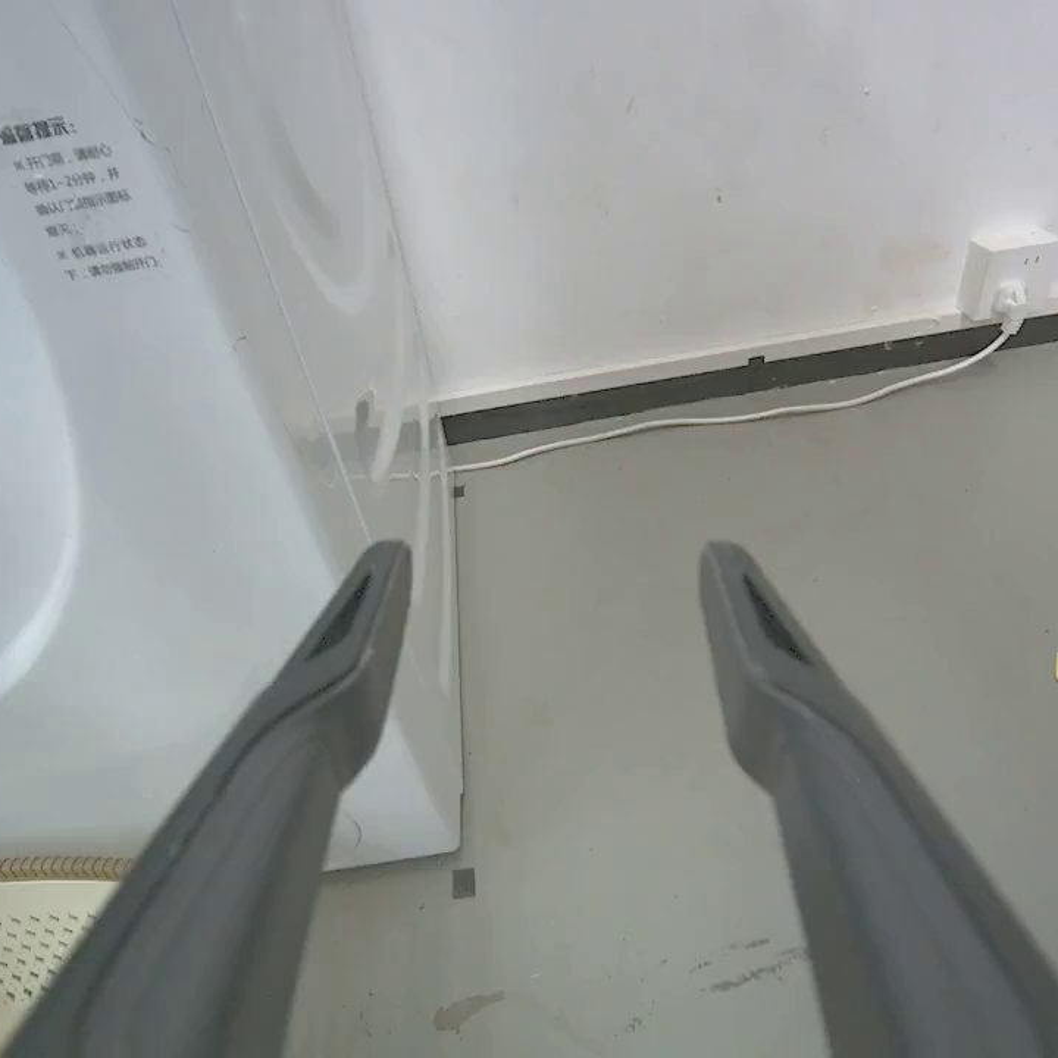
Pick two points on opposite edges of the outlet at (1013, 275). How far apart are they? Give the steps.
Physical size: about 10.6 cm
Edge pixels: (964, 266), (1051, 282)
Apparent size = sqrt((1051 - 964)^2 + (282 - 266)^2) = 88 px
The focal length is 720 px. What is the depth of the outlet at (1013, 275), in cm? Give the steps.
Distance = focal length * physical size / apparent size = 720 * 10.6 / 88 = 86.7 cm
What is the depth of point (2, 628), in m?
0.340
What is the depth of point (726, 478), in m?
0.801
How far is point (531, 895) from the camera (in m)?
0.502
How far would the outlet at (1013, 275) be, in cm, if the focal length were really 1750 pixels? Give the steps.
Distance = focal length * physical size / apparent size = 1750 * 10.6 / 88 = 210.8 cm
